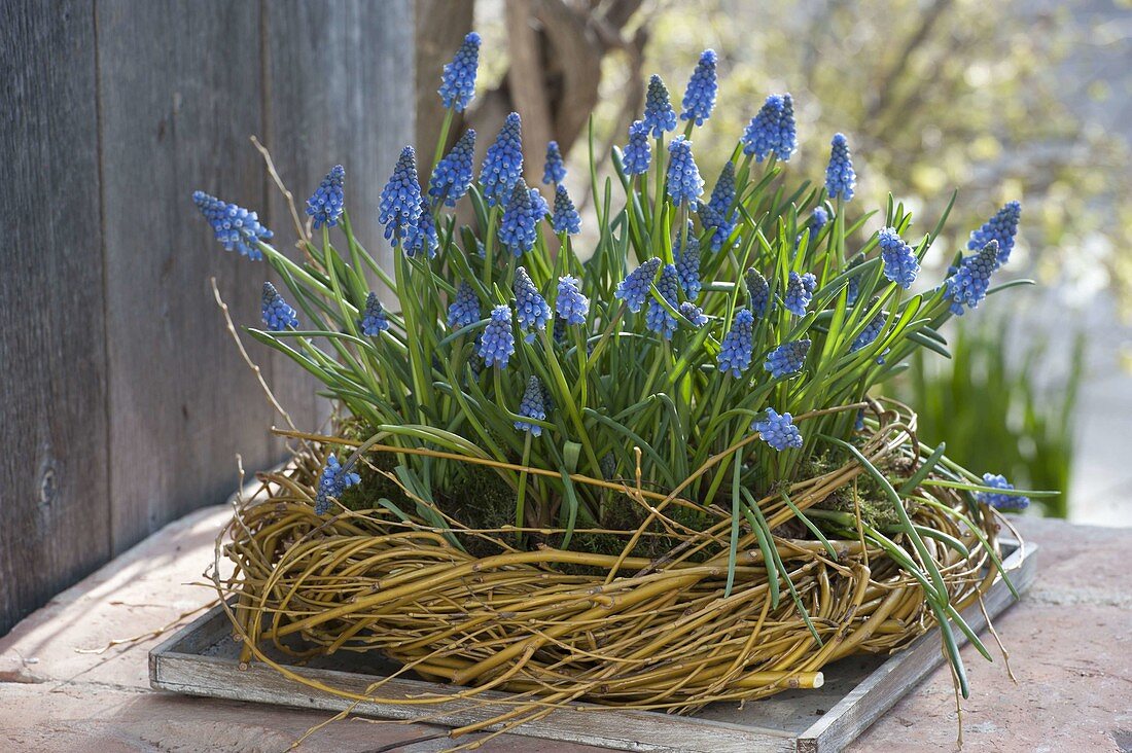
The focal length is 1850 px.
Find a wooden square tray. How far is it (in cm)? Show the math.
Pixel: (591, 723)
Opposite edges: (149, 683), (1032, 581)
Size in pixels = sqrt((1032 - 149)**2 + (683 - 581)**2) = 889 px
Real size ~ 38.5 cm
Depth = focal length * real size / size in pixels = 1850 * 38.5 / 889 = 80.1 cm
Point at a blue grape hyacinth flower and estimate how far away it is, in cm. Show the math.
Pixel: (400, 201)
Opposite edges: (396, 247), (408, 146)
Size in pixels = sqrt((408 - 396)**2 + (247 - 146)**2) = 102 px
Real size ~ 4.2 cm
Depth = focal length * real size / size in pixels = 1850 * 4.2 / 102 = 76.2 cm
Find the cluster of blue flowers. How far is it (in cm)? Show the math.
Pixel: (502, 162)
Opposite edges: (491, 205), (517, 112)
Size in pixels = sqrt((517 - 491)**2 + (205 - 112)**2) = 97 px
Real size ~ 4.1 cm
Depth = focal length * real size / size in pixels = 1850 * 4.1 / 97 = 78.2 cm
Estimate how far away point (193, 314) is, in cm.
111.1
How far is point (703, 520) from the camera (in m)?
0.814
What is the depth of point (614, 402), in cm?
82.2
